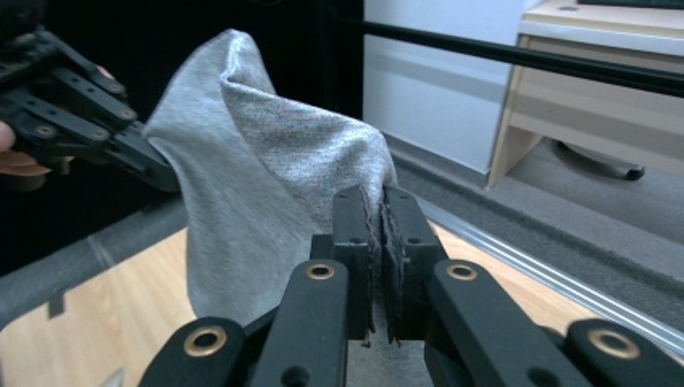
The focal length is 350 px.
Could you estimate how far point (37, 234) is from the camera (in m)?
1.35

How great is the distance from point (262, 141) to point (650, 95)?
135.0 cm

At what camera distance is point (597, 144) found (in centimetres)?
120.0

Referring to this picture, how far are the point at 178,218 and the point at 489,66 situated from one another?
1453 mm

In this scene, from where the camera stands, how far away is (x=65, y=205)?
1366 millimetres

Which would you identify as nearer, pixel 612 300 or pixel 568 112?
pixel 612 300

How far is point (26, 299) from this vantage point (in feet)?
4.22

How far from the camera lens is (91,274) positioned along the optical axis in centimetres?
135.4

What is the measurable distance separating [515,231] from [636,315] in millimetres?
434

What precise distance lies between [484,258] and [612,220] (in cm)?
117.8

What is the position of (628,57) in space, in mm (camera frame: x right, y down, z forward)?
(831, -394, 1008)

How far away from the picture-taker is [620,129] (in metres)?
1.13

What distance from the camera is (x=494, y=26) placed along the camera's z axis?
1214 mm

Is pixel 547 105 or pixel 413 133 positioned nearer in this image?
pixel 547 105

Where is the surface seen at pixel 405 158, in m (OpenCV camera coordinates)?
(0.332, -0.178, 1.813)

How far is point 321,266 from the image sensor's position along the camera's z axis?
0.228 feet
